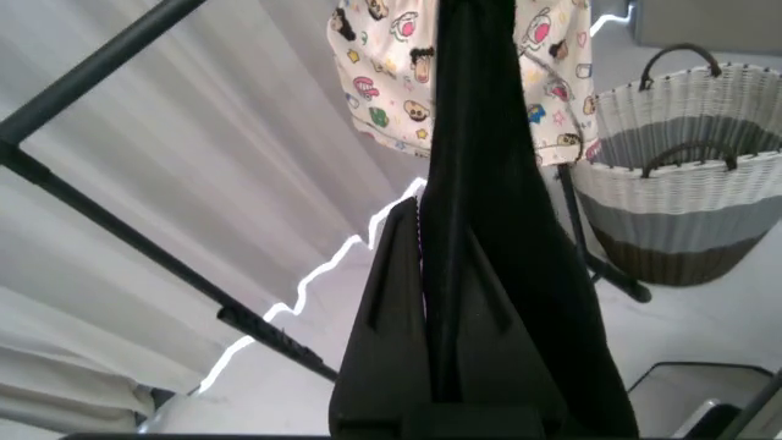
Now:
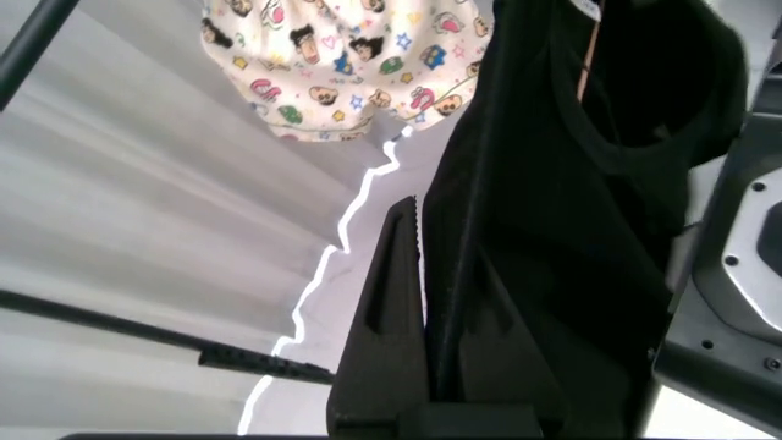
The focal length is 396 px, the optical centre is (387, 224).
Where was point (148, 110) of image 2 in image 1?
[243, 56]
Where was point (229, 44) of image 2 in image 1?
[351, 38]
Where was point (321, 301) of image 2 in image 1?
[329, 283]
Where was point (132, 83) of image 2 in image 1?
[239, 27]
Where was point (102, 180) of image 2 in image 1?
[179, 104]
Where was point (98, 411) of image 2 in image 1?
[99, 308]
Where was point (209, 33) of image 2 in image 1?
[338, 22]
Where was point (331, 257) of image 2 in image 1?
[353, 246]
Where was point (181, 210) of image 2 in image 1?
[237, 156]
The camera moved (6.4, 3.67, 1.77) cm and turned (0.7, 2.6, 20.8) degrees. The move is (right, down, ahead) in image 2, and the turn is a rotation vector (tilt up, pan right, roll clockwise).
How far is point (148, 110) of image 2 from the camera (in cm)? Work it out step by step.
In image 1: (243, 56)
Lens distortion: small
Corrected for the turn = (243, 56) rotated by (-0.7, -2.6, -20.8) degrees = (173, 124)
Shift in x = 173 - 148 = 25 px
Pixels from centre = 173 - 387 = -214 px
Depth = (focal length * move right - pixels from centre * move ahead) / shift = (396 * 6.4 - (-214) * 1.77) / 25 = (2534.4 - (-378.78)) / 25 = 2913.18 / 25 = 116.5 cm
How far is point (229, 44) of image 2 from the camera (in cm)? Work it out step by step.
In image 1: (351, 38)
Lens distortion: small
Corrected for the turn = (351, 38) rotated by (-0.7, -2.6, -20.8) degrees = (270, 70)
Shift in x = 270 - 229 = 41 px
Pixels from centre = 270 - 387 = -117 px
Depth = (focal length * move right - pixels from centre * move ahead) / shift = (396 * 6.4 - (-117) * 1.77) / 41 = (2534.4 - (-207.09)) / 41 = 2741.49 / 41 = 66.9 cm
